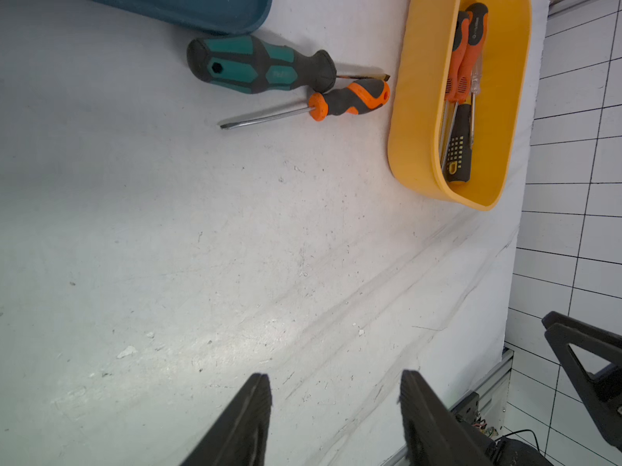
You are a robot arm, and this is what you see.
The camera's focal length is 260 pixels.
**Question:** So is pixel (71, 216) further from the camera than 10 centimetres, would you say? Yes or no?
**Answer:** yes

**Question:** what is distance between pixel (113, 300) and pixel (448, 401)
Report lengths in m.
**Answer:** 0.519 metres

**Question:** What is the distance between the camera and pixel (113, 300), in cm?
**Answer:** 16.0 centimetres

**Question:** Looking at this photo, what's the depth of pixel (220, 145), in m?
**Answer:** 0.181 metres

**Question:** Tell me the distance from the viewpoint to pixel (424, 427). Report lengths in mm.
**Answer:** 68 millimetres

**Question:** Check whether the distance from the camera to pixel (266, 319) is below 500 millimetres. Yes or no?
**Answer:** yes

